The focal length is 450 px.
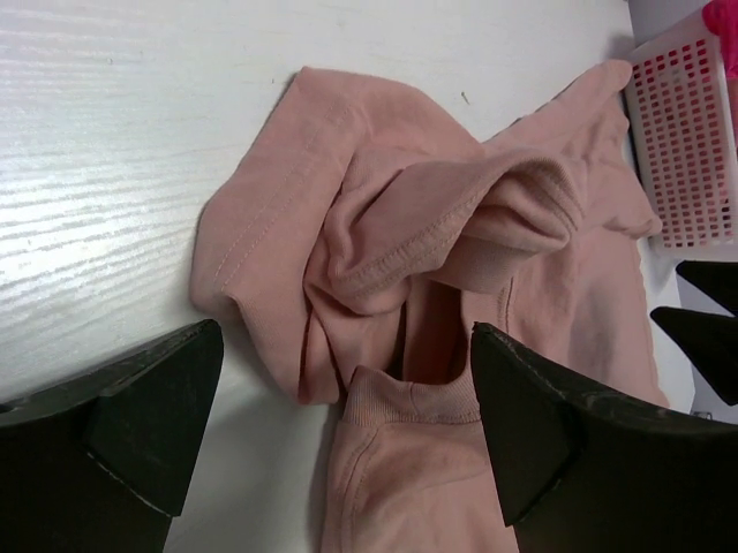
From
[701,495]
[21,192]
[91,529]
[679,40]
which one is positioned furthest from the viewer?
[679,40]

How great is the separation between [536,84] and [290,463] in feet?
1.206

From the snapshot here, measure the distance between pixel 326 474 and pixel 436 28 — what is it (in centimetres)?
26.2

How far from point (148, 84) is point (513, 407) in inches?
5.83

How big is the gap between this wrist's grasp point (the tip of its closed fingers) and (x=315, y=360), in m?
0.034

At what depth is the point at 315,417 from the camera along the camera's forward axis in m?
0.185

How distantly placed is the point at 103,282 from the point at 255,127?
0.271ft

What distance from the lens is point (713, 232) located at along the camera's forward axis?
1.808ft

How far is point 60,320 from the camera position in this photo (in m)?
0.125

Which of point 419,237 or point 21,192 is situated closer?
point 21,192

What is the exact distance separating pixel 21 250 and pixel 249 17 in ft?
0.404

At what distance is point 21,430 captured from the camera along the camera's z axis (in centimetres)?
6.3

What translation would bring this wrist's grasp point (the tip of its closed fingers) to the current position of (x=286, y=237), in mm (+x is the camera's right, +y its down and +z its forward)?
(-20, -32, 9)

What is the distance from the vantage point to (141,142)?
14.5 cm

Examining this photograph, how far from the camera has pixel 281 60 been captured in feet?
0.622

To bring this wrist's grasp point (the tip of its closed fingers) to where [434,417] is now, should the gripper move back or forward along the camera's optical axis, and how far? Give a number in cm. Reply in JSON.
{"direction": "forward", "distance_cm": 2.7}

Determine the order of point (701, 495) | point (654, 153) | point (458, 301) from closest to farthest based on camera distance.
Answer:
1. point (701, 495)
2. point (458, 301)
3. point (654, 153)

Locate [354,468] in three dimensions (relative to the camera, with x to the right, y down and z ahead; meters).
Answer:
(-0.002, 0.074, 0.178)

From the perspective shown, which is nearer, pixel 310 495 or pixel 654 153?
pixel 310 495

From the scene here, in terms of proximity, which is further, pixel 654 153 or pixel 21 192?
pixel 654 153

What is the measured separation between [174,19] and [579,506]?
7.23 inches

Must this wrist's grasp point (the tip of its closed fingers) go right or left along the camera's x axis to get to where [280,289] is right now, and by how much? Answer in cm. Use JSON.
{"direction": "left", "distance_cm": 2.2}

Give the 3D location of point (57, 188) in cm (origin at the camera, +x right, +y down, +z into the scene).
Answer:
(-8.6, -2.6, 12.7)

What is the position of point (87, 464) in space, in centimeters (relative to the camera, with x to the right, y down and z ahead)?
(-4.7, 3.2, 7.7)

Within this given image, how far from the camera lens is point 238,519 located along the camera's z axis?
15.7 centimetres

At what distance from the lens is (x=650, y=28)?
682 millimetres

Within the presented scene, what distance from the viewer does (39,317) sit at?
4.80 inches
